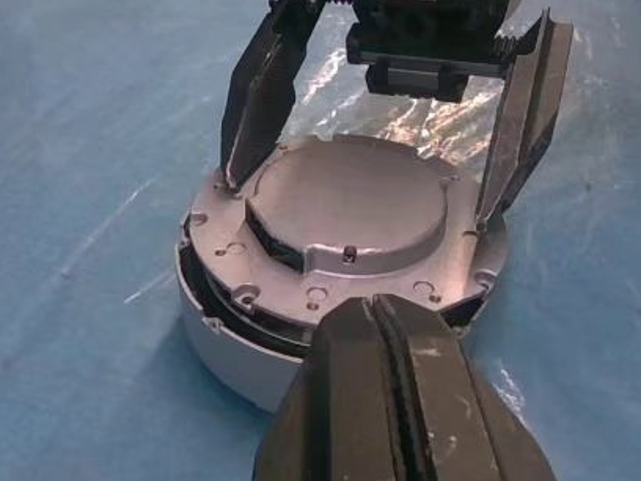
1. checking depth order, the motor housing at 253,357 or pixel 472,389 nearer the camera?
pixel 472,389
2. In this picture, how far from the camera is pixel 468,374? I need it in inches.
3 in
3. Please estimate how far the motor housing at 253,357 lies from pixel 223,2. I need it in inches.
13 in
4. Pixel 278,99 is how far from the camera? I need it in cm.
20 cm
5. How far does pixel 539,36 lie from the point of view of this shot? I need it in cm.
18 cm
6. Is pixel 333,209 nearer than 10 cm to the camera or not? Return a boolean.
false
